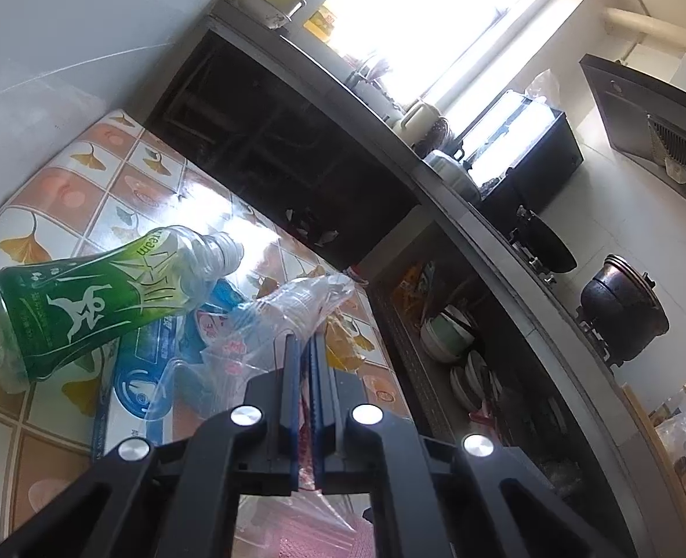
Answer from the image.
farthest of the spot at pixel (532, 158) and the spot at pixel (273, 46): The spot at pixel (532, 158).
distant one of the spot at pixel (446, 333), the spot at pixel (450, 97): The spot at pixel (450, 97).
distance camera to the spot at pixel (39, 87): 0.20 m.
depth reading for the spot at pixel (409, 267): 1.31 m.
the spot at pixel (446, 333) to the spot at pixel (409, 267) straight line: 0.31 m.
